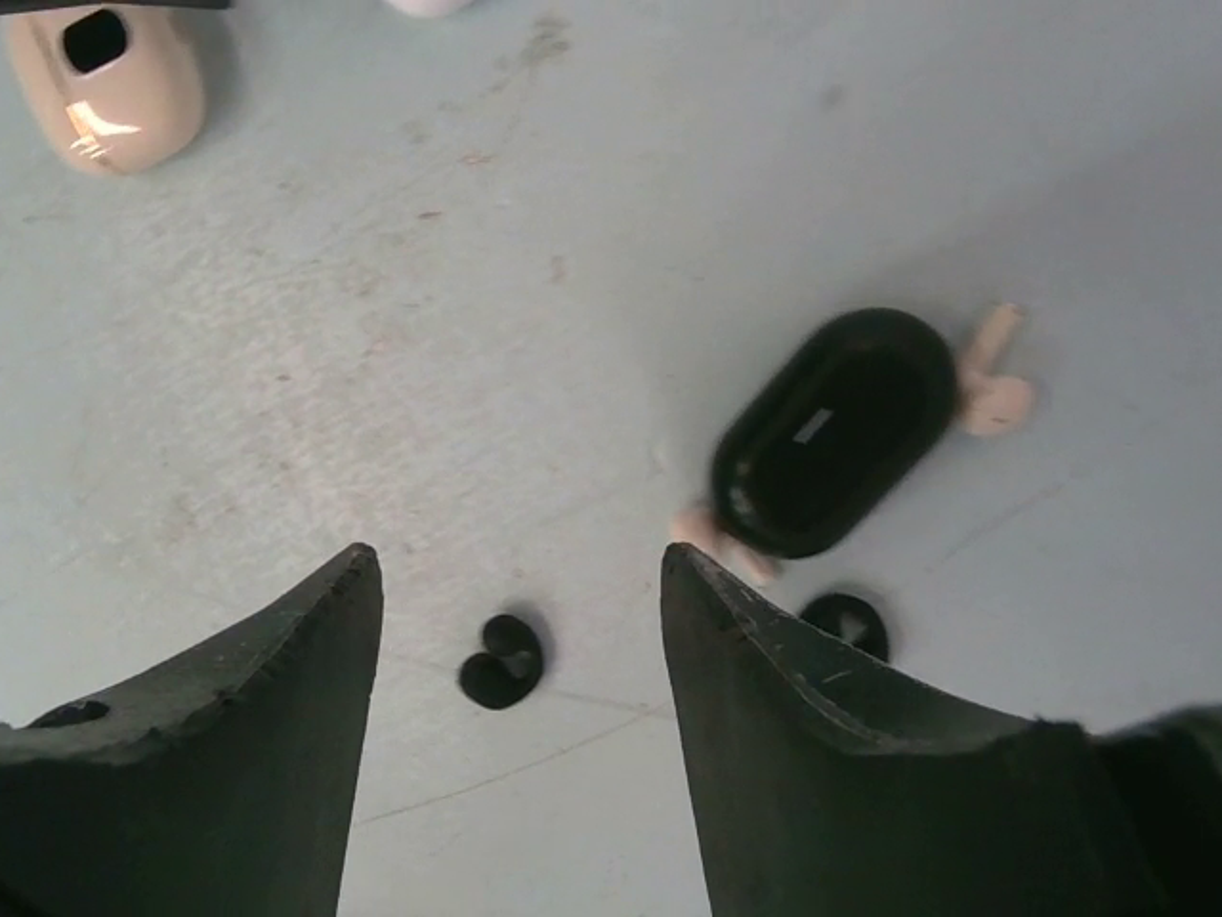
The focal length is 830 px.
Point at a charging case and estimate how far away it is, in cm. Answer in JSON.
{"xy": [854, 411], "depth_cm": 18.8}
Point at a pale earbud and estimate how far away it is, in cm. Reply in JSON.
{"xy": [999, 396], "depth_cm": 19.4}
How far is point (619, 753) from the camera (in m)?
0.240
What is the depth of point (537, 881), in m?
0.254
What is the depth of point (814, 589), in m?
0.220
